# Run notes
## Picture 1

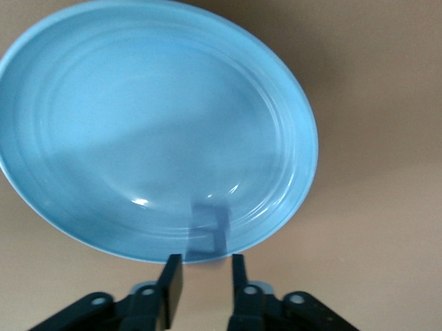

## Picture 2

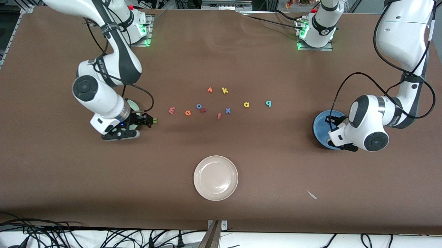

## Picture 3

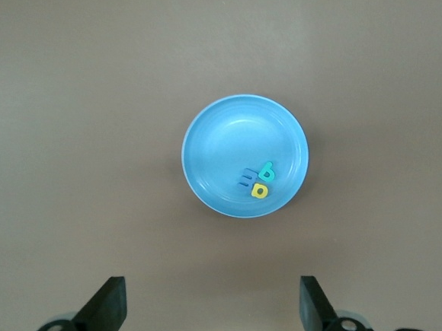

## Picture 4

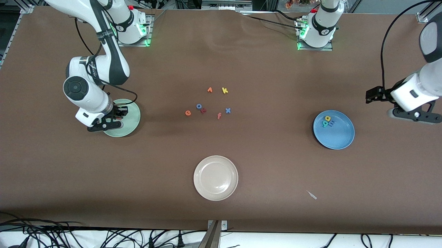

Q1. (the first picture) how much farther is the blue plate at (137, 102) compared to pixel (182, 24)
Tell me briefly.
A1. Estimated 37 millimeters.

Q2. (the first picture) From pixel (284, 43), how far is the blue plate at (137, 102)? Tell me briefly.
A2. It comes to 94 millimeters.

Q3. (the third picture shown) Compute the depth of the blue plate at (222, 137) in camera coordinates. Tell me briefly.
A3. 477 millimeters or so.

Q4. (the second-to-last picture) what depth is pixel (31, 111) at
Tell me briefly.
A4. Roughly 500 millimeters.

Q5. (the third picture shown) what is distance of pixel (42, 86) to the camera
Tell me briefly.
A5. I'd estimate 489 millimeters.

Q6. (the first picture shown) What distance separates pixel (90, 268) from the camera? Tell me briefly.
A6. Maybe 276 millimeters.

